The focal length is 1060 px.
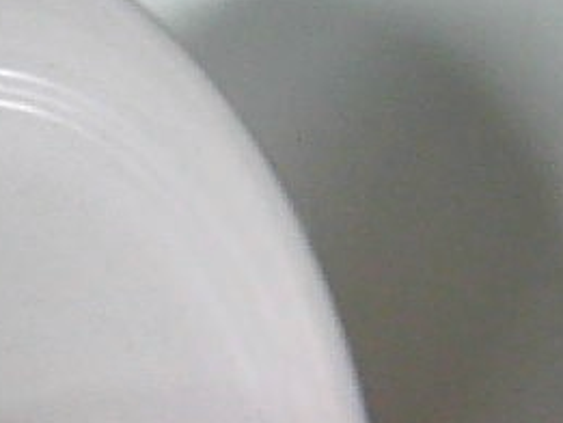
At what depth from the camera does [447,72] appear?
222mm

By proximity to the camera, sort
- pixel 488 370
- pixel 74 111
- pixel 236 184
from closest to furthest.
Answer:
pixel 236 184 < pixel 74 111 < pixel 488 370

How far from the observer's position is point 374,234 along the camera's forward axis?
22.0 cm

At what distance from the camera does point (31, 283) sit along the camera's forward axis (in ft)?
0.54

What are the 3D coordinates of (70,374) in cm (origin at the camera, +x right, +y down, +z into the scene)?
(-3.1, 2.4, 15.8)

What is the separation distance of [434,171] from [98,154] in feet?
0.26

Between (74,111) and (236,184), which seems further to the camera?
(74,111)

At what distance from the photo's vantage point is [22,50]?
0.17 metres

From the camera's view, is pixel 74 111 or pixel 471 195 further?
pixel 471 195

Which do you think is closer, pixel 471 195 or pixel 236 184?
pixel 236 184

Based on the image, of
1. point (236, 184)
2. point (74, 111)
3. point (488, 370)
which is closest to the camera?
point (236, 184)

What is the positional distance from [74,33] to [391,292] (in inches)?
3.44

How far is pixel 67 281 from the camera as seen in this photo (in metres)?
0.16

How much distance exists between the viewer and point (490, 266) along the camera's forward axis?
0.663 ft

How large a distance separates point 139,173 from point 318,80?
93 millimetres

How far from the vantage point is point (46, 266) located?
16.4 centimetres

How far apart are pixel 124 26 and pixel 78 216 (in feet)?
0.10

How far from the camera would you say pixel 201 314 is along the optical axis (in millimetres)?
148

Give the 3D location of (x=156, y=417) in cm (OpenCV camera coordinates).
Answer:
(-1.7, 2.9, 14.9)

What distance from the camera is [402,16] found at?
0.765 ft

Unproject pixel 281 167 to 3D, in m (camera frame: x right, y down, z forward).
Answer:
(0.000, -0.010, 0.239)

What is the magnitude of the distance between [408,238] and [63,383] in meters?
0.08
